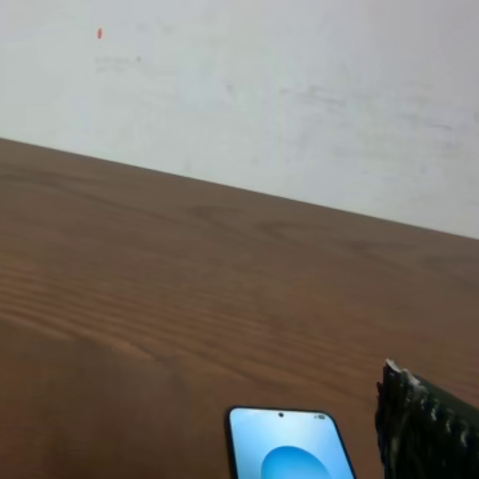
Left/right offset of the phone located at (286, 445) with respect to the end effector? Roughly is fine.
Answer:
right by 7 centimetres
How far should the end effector advance along its axis to be level with the phone located at (286, 445)? Roughly is fine.
Answer:
approximately 12 centimetres
State the up/down offset of the phone located at (286, 445) from the gripper's pointing line in the tool frame. Roughly is fine.
Answer:
down by 16 centimetres
